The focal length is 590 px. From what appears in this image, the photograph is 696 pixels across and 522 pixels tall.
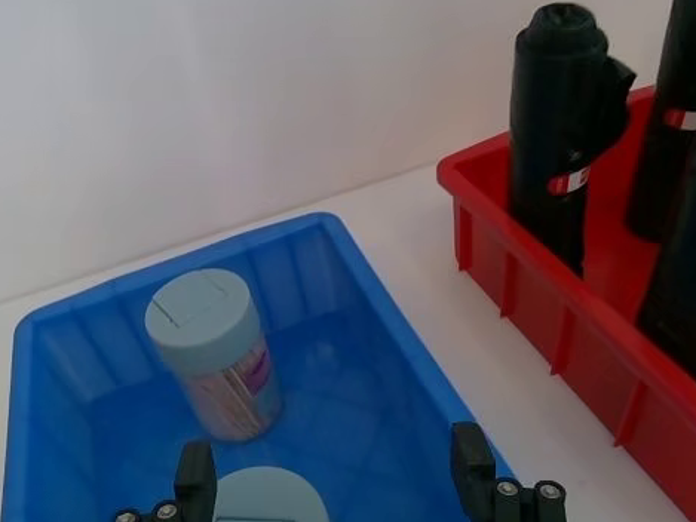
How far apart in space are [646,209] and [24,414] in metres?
0.352

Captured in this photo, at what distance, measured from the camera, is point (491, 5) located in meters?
0.401

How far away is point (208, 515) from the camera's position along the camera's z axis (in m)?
0.152

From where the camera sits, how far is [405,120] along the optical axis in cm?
42.6

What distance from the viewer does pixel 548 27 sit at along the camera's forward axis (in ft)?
0.788

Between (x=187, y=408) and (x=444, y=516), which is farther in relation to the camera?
(x=187, y=408)

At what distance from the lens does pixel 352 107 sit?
1.318ft

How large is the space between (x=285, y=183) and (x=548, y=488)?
0.988 feet

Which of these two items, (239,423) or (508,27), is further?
(508,27)

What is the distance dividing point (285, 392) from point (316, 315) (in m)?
0.055

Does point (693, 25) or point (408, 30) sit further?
point (408, 30)

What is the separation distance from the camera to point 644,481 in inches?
10.50

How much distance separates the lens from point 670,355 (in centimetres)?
23.9

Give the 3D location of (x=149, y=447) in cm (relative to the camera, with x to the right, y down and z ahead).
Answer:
(-10.5, 9.8, 30.1)

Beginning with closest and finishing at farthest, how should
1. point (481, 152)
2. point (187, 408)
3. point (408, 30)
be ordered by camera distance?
point (187, 408) → point (481, 152) → point (408, 30)

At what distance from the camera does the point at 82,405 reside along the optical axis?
313mm

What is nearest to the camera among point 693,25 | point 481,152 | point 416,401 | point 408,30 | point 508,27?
point 416,401

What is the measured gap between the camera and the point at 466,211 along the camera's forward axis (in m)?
0.341

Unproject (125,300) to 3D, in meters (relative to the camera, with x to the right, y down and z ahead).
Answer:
(-0.113, 0.020, 0.291)

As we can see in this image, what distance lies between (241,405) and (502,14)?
0.315m

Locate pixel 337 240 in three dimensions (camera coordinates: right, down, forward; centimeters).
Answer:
(-0.6, -1.0, 30.4)

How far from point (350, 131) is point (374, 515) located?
253 millimetres

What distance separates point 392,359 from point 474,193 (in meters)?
0.105
